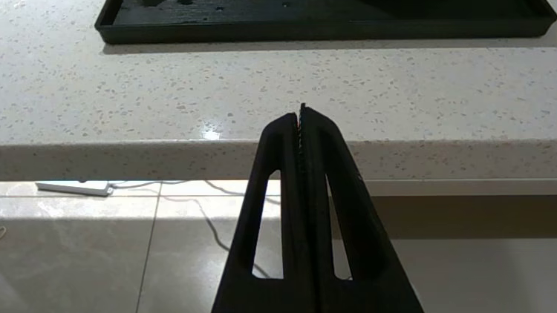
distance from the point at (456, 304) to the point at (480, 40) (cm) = 28
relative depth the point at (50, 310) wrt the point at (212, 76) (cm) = 73
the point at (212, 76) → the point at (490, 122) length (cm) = 19
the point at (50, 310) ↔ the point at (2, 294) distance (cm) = 13
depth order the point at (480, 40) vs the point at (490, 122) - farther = point at (480, 40)
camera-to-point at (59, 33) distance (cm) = 38
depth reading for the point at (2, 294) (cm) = 110
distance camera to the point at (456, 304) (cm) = 51
